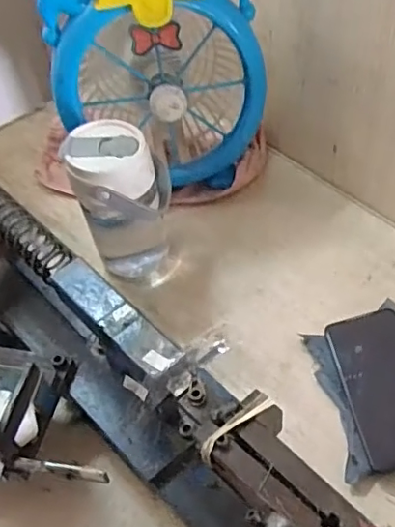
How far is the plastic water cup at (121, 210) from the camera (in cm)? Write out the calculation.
Opposite edges: (87, 122), (152, 281)
Actual size ≈ 17.9 cm
Size in the image = √((152 − 87)² + (281 − 122)²) = 172 px
Focal length ≈ 560 px
Depth = focal length × actual size / size in the image = 560 × 17.9 / 172 = 58.3 cm
